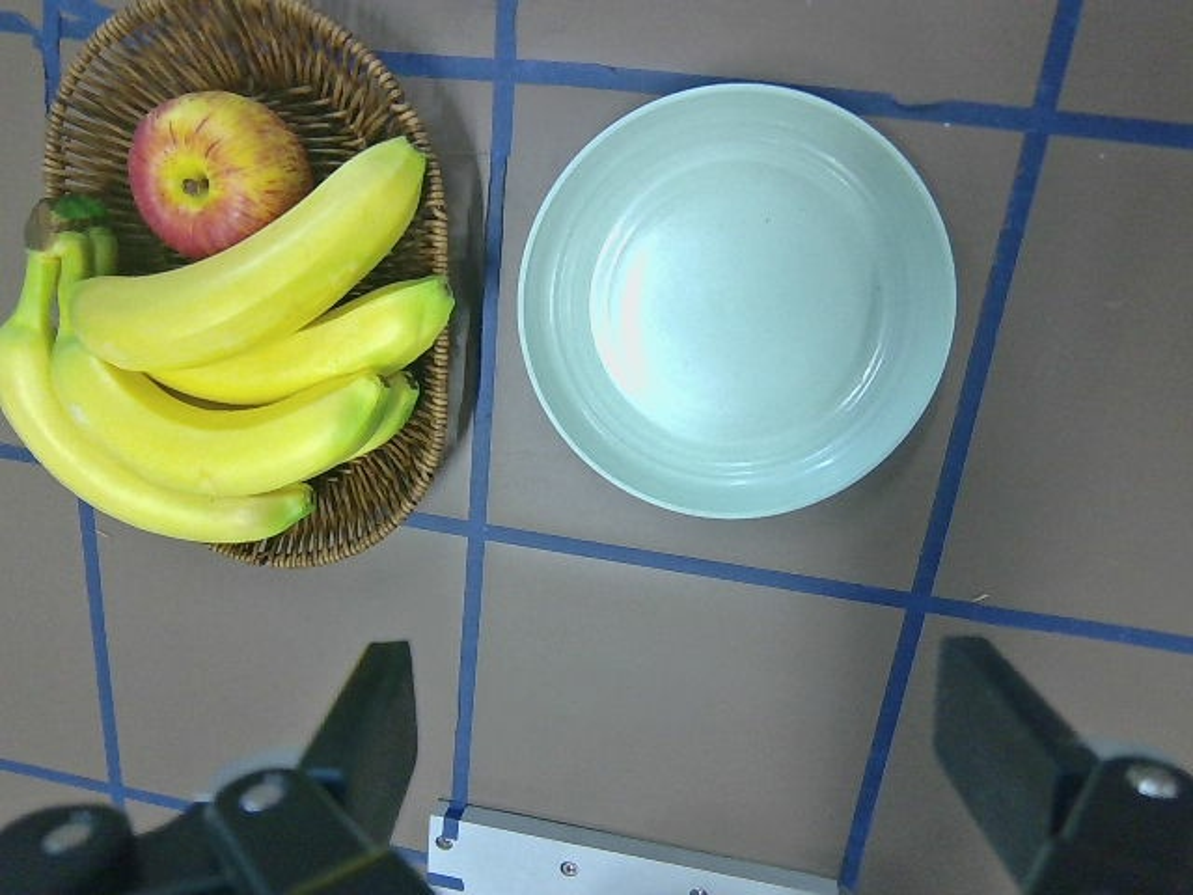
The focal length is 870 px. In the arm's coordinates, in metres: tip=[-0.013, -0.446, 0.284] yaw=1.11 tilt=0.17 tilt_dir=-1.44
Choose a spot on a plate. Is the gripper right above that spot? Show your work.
Plate: at (739, 280)
Spot straight below the gripper: (727, 356)
Offset right in the image ≈ 0.004 m
Offset up in the image ≈ 0.037 m
Image right, in the arm's axes = (cos(yaw), sin(yaw)) = (cos(1.11), sin(1.11)) = (0.445, 0.896)
Image up, in the arm's axes = (-sin(yaw), cos(yaw)) = (-0.896, 0.445)
Move = offset right × image right + offset up × image up = 0.004 × (0.445, 0.896) + 0.037 × (-0.896, 0.445) = (-0.031, 0.020) m
New position = tip + move = (-0.013, -0.446) + (-0.031, 0.020) = (-0.044, -0.426) m
Length of the move = √((-0.031)² + 0.020²) = 0.037 m
Lined up (within 0.02 m)? 0.037 ≥ 0.02, so no
